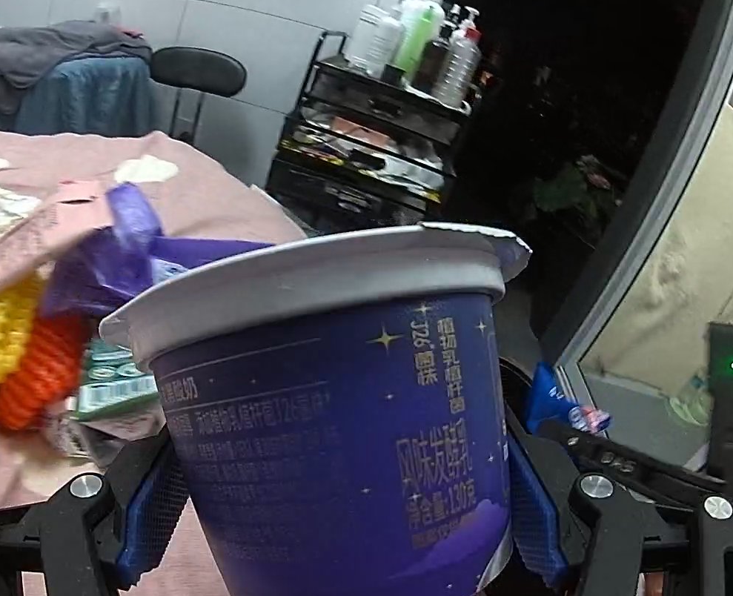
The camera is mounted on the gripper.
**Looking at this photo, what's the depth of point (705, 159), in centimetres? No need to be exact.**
125 cm.

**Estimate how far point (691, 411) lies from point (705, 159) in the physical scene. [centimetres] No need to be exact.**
124 cm.

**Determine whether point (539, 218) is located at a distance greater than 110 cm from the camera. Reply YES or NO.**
YES.

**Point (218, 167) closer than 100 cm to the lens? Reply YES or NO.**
YES.

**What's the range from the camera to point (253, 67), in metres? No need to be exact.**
1.27 m.

